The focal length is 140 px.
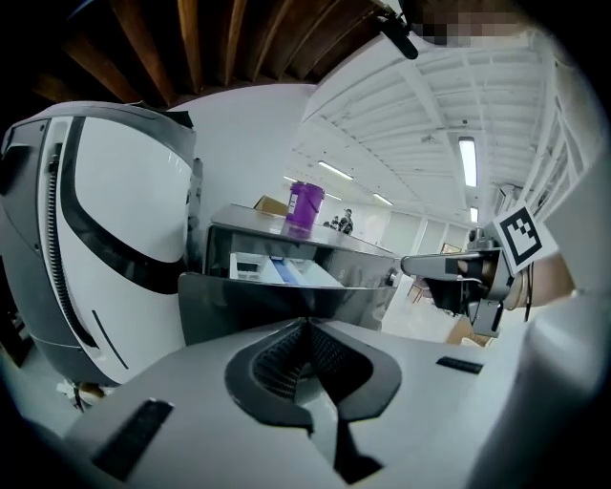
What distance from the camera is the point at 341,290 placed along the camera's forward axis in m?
0.114

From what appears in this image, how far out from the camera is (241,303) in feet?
0.297

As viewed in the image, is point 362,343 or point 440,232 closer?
point 362,343

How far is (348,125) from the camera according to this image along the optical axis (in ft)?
6.732

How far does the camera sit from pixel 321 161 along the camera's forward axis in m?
3.434

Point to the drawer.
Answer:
[282, 269]

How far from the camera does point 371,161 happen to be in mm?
2916

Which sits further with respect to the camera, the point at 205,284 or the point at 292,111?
the point at 292,111

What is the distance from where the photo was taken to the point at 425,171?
239.4 cm

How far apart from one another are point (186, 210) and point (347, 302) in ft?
1.945

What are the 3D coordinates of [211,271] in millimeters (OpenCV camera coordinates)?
(-137, 39, 186)

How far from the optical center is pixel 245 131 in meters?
1.179

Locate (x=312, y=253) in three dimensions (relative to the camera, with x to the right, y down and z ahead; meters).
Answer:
(0.012, 0.015, 0.248)

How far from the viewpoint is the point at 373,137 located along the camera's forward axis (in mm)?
2124

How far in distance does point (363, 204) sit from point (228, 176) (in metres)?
6.271

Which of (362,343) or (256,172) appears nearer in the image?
(362,343)

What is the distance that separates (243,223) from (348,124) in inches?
112.66

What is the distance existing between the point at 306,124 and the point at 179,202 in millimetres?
2664
